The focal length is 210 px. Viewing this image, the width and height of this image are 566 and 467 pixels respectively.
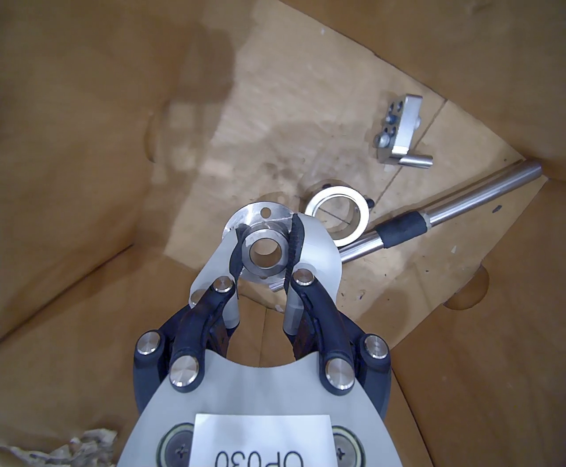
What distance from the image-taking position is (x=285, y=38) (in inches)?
5.08

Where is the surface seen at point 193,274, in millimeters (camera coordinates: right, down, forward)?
(-72, 44, 195)

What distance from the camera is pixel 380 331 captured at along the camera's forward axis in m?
0.210

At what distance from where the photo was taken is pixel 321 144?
15.2cm

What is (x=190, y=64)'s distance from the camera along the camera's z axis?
0.455 ft

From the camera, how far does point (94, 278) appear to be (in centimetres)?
15.0

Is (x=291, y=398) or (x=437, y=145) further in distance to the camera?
(x=437, y=145)

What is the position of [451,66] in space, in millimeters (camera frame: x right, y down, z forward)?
(96, -85, 100)

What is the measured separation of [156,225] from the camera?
185 millimetres

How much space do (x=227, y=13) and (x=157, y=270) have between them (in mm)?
194

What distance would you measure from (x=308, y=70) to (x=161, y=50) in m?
0.090

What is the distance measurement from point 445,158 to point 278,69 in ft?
0.442

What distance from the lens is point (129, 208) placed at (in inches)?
6.38

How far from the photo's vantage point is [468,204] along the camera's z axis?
0.144m

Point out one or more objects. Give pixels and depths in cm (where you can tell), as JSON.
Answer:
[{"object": "round metal flange", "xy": [261, 212]}, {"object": "small metal bracket", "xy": [399, 131], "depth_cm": 12.4}, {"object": "box floor", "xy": [248, 132], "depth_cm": 15.3}, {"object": "long steel rod", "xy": [464, 203], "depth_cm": 14.5}, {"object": "metal ring collar", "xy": [319, 203]}]

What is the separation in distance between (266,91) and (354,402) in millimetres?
170

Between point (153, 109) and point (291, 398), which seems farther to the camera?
point (153, 109)
